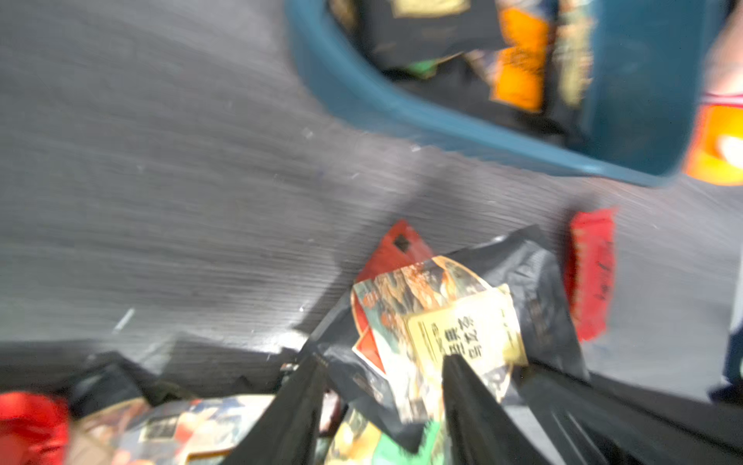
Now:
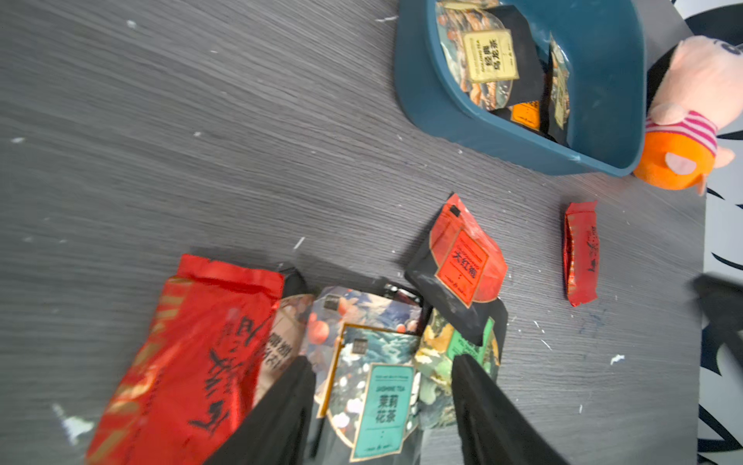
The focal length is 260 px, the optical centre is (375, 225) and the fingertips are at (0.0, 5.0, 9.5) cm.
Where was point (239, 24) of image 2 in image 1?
out of view
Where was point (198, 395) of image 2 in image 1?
out of view
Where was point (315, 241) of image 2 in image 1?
[157, 312]
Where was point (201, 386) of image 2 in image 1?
out of view
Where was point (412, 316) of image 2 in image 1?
[327, 407]
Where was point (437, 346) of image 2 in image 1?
[356, 453]
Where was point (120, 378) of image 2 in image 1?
out of view
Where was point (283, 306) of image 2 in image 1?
[87, 428]
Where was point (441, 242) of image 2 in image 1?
[370, 295]
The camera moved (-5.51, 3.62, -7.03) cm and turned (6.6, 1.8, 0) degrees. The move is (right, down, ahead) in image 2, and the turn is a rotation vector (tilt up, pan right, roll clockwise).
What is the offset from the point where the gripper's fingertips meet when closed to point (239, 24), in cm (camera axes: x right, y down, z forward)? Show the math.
Match in image 1: out of view, so can't triangulate
Depth by eye ≈ 15.6 cm
Right of the camera ≈ -8.2 cm
Down from the camera ≈ -11.3 cm
From the fingertips = (right, down, depth) - fingertips = (-8.2, -11.3, 15.6) - (0.0, 5.0, 9.5) = (-8.2, -16.3, 6.1) cm
Between the fingers? no
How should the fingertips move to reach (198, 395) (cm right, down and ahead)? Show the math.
Match in image 1: out of view, so can't triangulate
Depth by eye ≈ 11.0 cm
Right of the camera ≈ -7.5 cm
Down from the camera ≈ 6.7 cm
From the fingertips = (right, down, depth) - fingertips = (-7.5, 6.7, 11.0) - (0.0, 5.0, 9.5) = (-7.5, 1.7, 1.5) cm
Between the fingers? no
